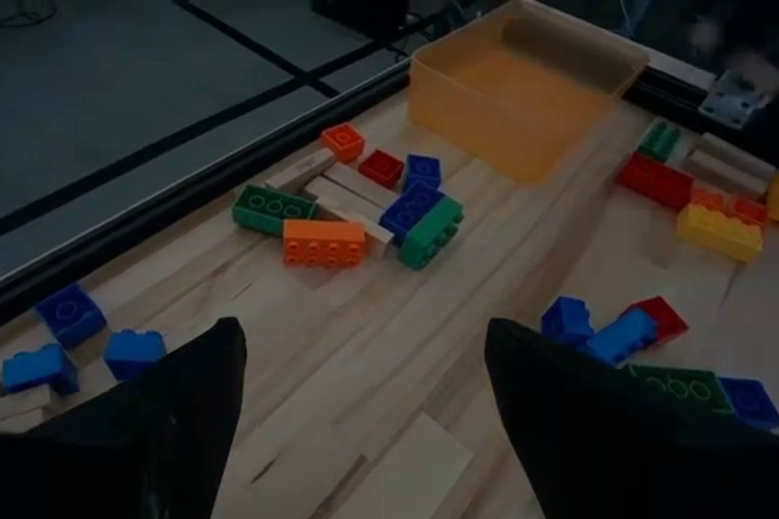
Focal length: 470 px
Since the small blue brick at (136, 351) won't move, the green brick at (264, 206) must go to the left in the image to meet it.
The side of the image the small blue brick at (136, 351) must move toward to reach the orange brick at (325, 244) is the right.
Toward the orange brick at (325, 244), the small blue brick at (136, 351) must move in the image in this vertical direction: up.
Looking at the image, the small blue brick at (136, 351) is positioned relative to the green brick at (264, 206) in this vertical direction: down.
